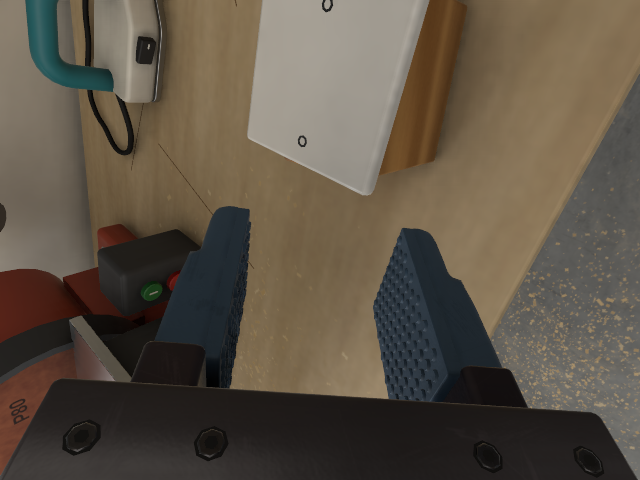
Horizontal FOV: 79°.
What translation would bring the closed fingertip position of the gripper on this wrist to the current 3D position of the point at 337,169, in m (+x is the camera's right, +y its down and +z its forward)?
(0.009, -0.041, 0.054)

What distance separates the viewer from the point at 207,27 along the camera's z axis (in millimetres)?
363

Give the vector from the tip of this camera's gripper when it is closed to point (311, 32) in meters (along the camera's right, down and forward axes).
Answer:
(-0.003, -0.101, 0.044)

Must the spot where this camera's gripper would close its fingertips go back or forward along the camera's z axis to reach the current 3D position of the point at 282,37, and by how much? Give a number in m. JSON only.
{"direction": "forward", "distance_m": 0.055}

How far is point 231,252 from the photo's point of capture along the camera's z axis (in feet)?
0.327

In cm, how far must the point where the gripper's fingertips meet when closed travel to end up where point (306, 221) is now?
21.6

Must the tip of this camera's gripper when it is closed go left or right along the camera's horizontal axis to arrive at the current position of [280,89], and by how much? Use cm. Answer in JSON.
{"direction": "left", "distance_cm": 1.9}

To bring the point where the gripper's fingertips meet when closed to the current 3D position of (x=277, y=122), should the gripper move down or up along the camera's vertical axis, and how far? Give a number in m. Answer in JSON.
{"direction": "up", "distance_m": 0.069}

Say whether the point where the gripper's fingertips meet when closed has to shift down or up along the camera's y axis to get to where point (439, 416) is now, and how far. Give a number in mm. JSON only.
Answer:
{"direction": "down", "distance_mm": 22}

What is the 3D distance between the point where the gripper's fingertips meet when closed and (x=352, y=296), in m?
0.209

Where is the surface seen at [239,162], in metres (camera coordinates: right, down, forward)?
(-0.080, -0.077, 0.384)

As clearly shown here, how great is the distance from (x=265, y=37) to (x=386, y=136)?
0.271 ft

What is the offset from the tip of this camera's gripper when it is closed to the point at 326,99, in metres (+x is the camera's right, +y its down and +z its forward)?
(0.004, -0.072, 0.048)

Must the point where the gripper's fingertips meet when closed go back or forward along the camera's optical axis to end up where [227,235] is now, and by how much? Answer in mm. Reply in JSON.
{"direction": "back", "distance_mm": 27}

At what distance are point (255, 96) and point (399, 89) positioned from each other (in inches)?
3.32

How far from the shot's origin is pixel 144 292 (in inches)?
16.29

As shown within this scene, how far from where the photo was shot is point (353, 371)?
357 millimetres

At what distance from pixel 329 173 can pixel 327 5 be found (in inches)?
2.83

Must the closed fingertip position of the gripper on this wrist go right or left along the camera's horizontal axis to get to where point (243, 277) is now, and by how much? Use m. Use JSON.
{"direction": "left", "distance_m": 0.022}

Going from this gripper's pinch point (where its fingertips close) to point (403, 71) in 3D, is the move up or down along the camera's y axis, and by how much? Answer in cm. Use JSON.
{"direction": "up", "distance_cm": 7.5}
